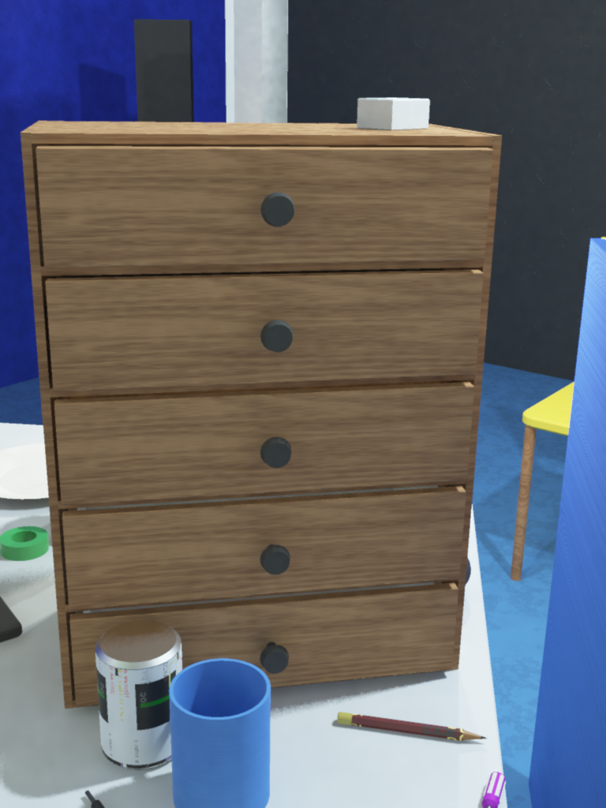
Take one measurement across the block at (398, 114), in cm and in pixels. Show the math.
Real span ≈ 6.8 cm
Endpoints: (357, 114), (428, 114)
Span in the image = 428 - 357 = 71 px
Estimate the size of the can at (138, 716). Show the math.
Real span ≈ 12.7 cm
Endpoints: (138, 620), (138, 769)
Span in the image = 769 - 620 = 149 px
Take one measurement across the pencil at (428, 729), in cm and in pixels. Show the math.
Real span ≈ 13.8 cm
Endpoints: (338, 717), (486, 738)
Span in the image = √((486 - 338)² + (738 - 717)²) = 149 px
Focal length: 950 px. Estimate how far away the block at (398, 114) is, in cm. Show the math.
Distance from the camera = focal length × real span / span in the image = 950 × 6.8 / 71 = 91.0 cm
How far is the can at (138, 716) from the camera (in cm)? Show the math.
Distance from the camera = focal length × real span / span in the image = 950 × 12.7 / 149 = 81.0 cm
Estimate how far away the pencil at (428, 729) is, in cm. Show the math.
Distance from the camera = focal length × real span / span in the image = 950 × 13.8 / 149 = 88.0 cm
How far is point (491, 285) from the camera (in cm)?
430.5
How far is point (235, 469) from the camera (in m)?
0.854
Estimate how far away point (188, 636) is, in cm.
90.1
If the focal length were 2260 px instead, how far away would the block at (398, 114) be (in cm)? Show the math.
Distance from the camera = focal length × real span / span in the image = 2260 × 6.8 / 71 = 216.5 cm
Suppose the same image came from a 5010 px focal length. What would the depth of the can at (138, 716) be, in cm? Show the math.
Distance from the camera = focal length × real span / span in the image = 5010 × 12.7 / 149 = 427.0 cm
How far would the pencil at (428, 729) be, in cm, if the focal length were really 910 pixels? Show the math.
Distance from the camera = focal length × real span / span in the image = 910 × 13.8 / 149 = 84.3 cm
